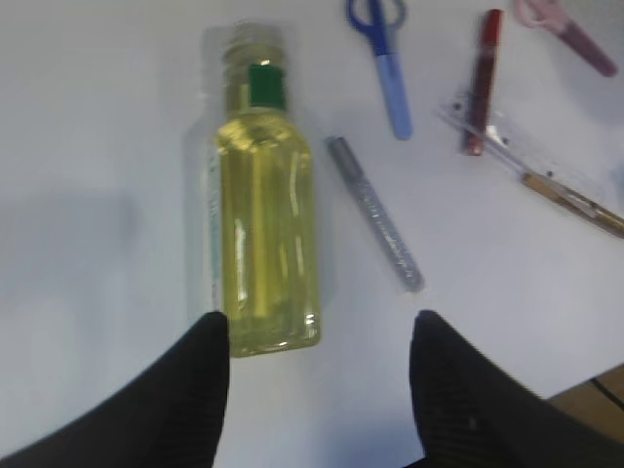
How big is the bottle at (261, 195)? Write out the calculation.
Physical size ≈ 20.0 cm
Endpoints: (254, 23), (268, 353)
Size in the image = √((268 − 254)² + (353 − 23)²) = 330 px
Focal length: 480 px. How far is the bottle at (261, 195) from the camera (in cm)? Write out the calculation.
Distance = focal length × physical size / size in the image = 480 × 20.0 / 330 = 29.1 cm
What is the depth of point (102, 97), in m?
0.313
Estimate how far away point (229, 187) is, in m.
0.274
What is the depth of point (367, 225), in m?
0.354
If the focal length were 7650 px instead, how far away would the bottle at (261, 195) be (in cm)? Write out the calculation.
Distance = focal length × physical size / size in the image = 7650 × 20.0 / 330 = 463.6 cm
